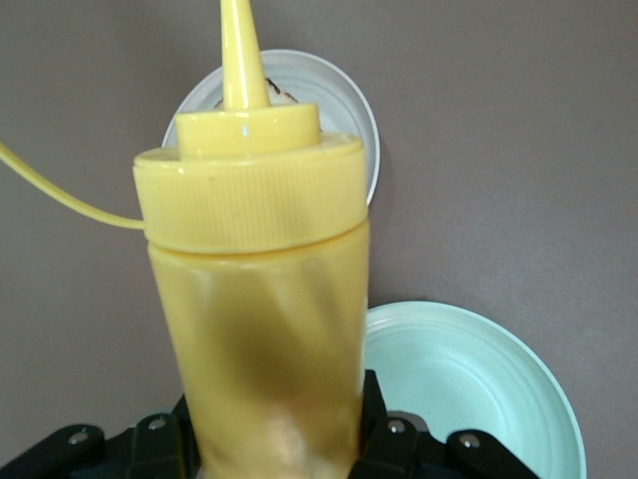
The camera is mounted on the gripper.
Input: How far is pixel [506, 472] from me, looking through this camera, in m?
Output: 0.094m.
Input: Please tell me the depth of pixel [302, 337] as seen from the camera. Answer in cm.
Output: 9.2cm.
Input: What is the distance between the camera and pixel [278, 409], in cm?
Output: 9.8cm.
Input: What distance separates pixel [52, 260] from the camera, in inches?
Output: 16.2in.
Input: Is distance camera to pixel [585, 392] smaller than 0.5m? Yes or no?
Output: Yes.
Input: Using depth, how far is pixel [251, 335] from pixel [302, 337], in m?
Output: 0.012m.
